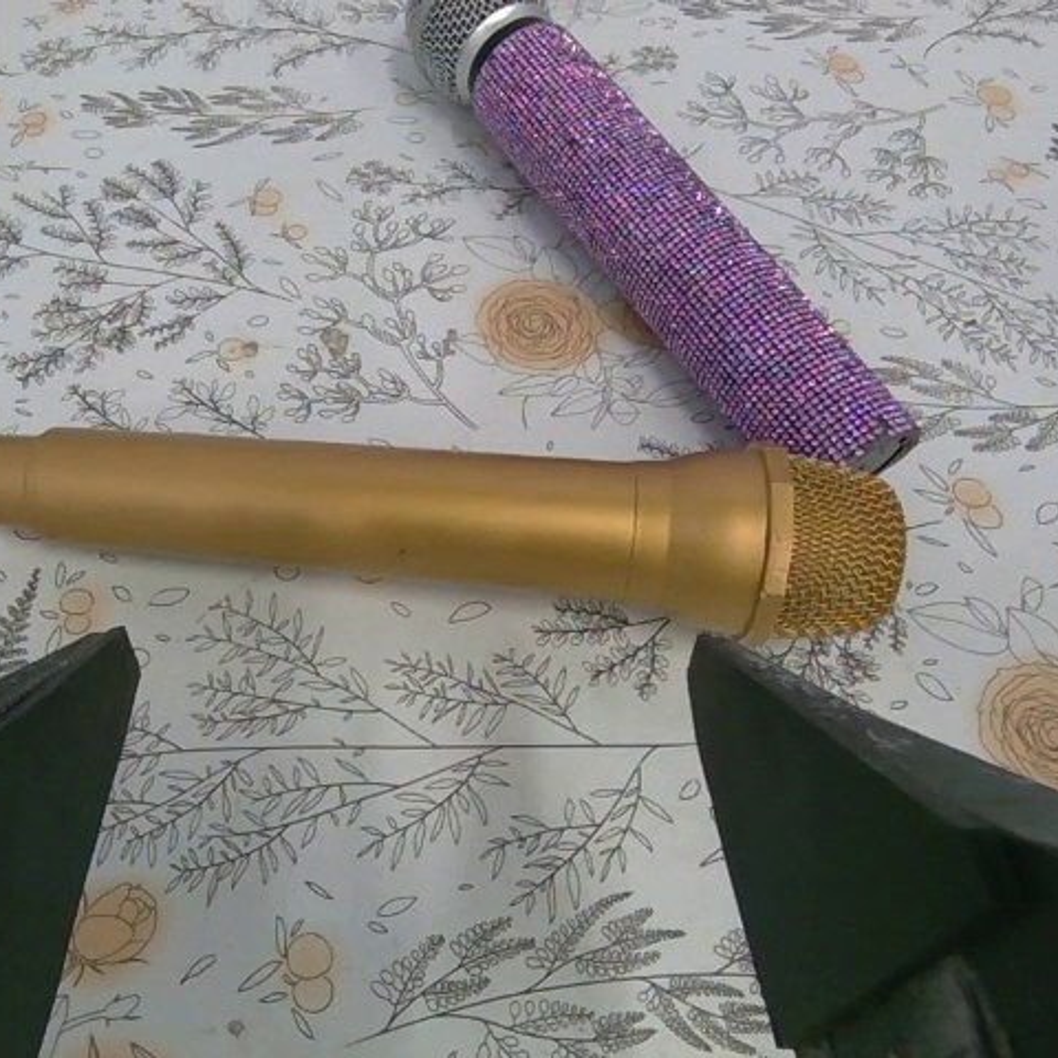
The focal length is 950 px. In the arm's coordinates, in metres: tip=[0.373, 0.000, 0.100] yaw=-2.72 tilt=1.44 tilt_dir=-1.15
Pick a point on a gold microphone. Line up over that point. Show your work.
Gold microphone: at (748, 538)
Going straight down, the gripper lands at: (407, 819)
Offset right in the picture ≈ 0.077 m
Offset up in the picture ≈ 0.049 m
Picture right, in the arm's axes = (cos(yaw), sin(yaw)) = (cos(-2.72), sin(-2.72)) = (-0.912, -0.409)
Picture up, in the arm's axes = (-sin(yaw), cos(yaw)) = (0.409, -0.912)
Move = offset right * picture right + offset up * picture up = 0.077 * (-0.912, -0.409) + 0.049 * (0.409, -0.912) = (-0.050, -0.076) m
Target = tip + move = (0.373, 0.000) + (-0.050, -0.076) = (0.323, -0.076) m
Length of the move = sqrt((-0.050)^2 + (-0.076)^2) = 0.091 m
Lined up already (within 0.02 m)? 0.091 >= 0.02, so no
